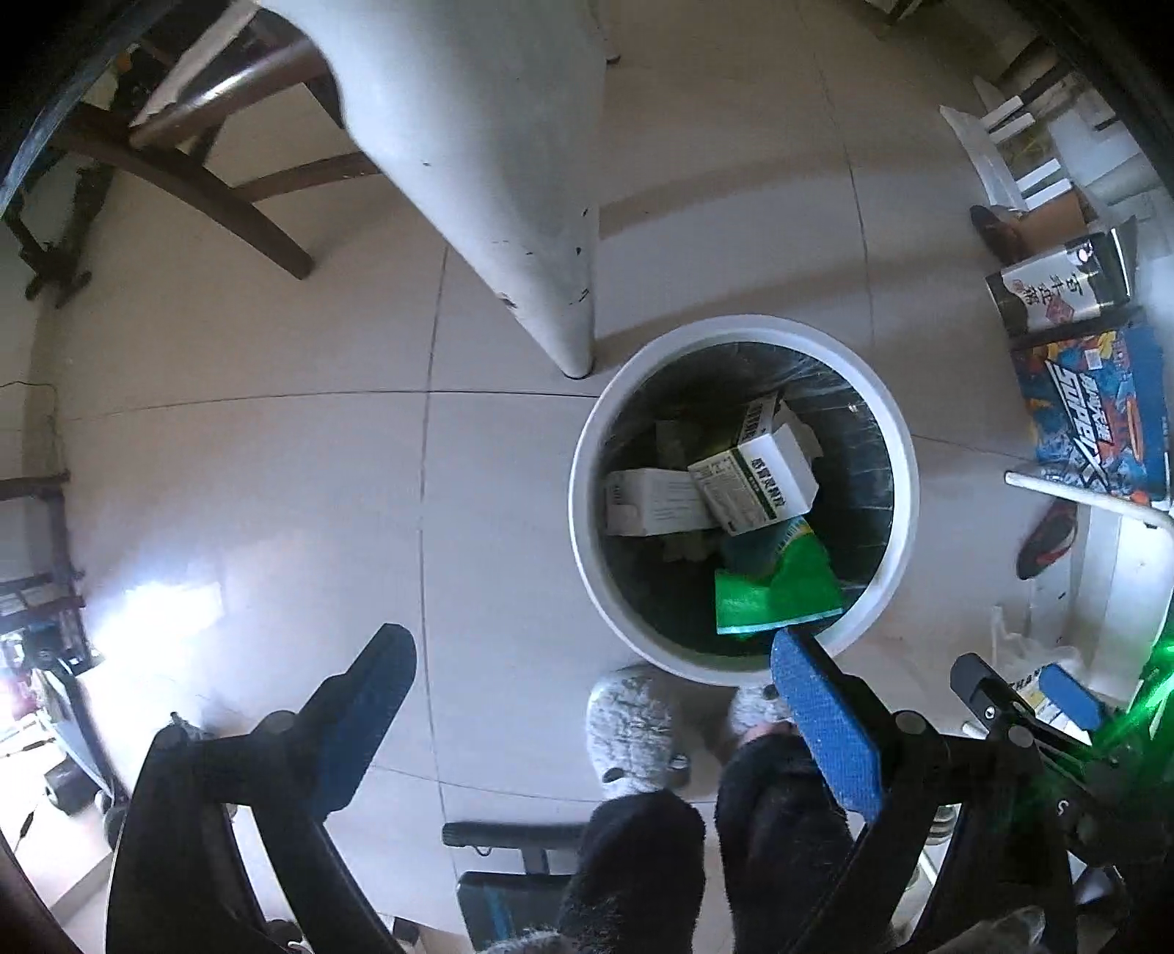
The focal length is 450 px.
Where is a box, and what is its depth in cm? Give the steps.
Location: (650, 501)
Edge pixels: (659, 469), (662, 534)
Apparent span = √((662 − 659)² + (534 − 469)²) = 65 px
Physical span ≈ 4.4 cm
Distance = focal length × physical span / apparent span = 450 × 4.4 / 65 = 30.5 cm
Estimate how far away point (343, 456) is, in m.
0.530
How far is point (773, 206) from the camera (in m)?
0.487
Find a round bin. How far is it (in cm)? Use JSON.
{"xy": [658, 607], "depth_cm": 30.7}
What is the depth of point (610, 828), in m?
0.408
